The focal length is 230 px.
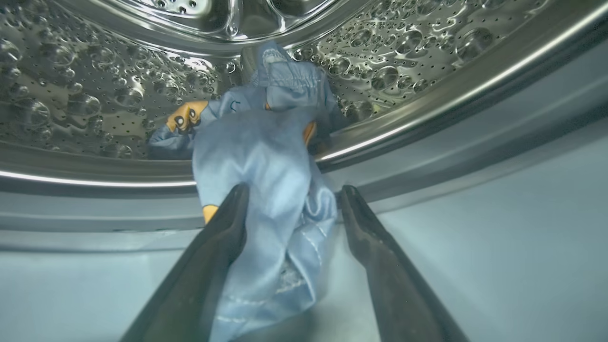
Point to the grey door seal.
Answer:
(474, 123)

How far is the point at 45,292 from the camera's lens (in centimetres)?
9.7

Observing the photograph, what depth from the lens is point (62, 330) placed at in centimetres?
9.5

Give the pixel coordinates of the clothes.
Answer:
(266,156)

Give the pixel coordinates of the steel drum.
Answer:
[119,99]
